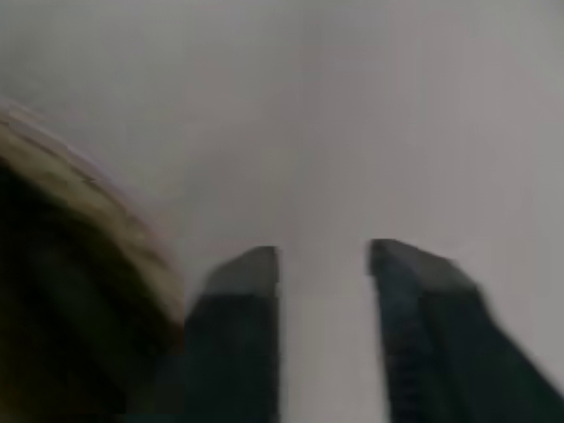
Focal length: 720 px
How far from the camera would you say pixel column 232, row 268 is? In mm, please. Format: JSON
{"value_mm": 86}
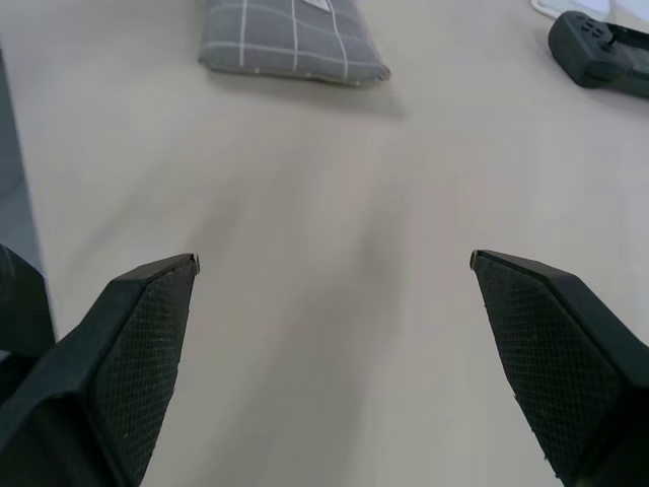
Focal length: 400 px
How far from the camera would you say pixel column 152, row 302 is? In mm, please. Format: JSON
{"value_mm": 74}
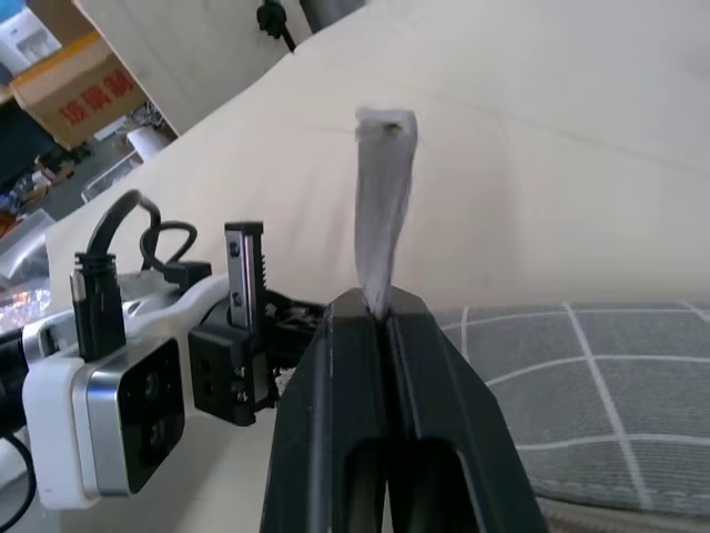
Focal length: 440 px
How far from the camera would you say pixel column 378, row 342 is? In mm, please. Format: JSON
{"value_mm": 72}
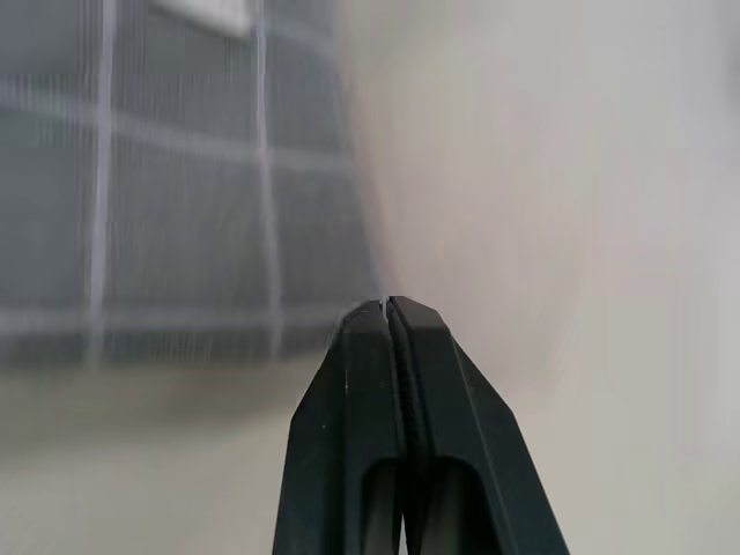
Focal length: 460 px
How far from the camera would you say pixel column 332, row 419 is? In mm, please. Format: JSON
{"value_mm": 62}
